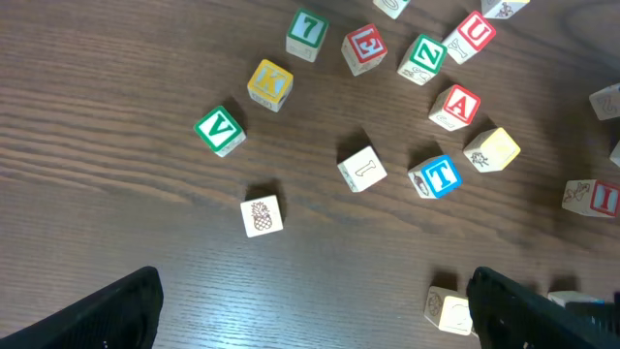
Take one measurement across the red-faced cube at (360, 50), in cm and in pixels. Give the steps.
Actual size ≈ 3.7 cm
Edge pixels: (345, 58), (381, 40)
Apparent size = sqrt((381 - 345)^2 + (58 - 40)^2) = 40 px
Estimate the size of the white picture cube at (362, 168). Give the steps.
Actual size ≈ 3.4 cm
Edge pixels: (346, 179), (379, 159)
Apparent size = sqrt((379 - 346)^2 + (179 - 159)^2) = 39 px
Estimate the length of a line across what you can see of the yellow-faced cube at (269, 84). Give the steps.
Actual size ≈ 3.4 cm
Edge pixels: (253, 75), (287, 95)
Apparent size = sqrt((287 - 253)^2 + (95 - 75)^2) = 39 px
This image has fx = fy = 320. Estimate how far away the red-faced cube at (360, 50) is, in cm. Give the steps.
Depth = focal length * actual size / apparent size = 320 * 3.7 / 40 = 29.6 cm
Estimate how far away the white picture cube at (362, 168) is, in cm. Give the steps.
Depth = focal length * actual size / apparent size = 320 * 3.4 / 39 = 27.9 cm
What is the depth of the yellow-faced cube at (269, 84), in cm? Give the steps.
Depth = focal length * actual size / apparent size = 320 * 3.4 / 39 = 27.9 cm
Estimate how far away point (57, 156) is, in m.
0.28
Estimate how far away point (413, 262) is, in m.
0.30
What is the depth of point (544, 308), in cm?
6.8
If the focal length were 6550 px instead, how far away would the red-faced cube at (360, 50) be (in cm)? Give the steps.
Depth = focal length * actual size / apparent size = 6550 * 3.7 / 40 = 605.9 cm
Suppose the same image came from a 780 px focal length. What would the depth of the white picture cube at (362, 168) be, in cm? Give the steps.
Depth = focal length * actual size / apparent size = 780 * 3.4 / 39 = 68.0 cm
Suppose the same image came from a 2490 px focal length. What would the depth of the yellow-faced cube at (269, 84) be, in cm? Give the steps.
Depth = focal length * actual size / apparent size = 2490 * 3.4 / 39 = 217.1 cm
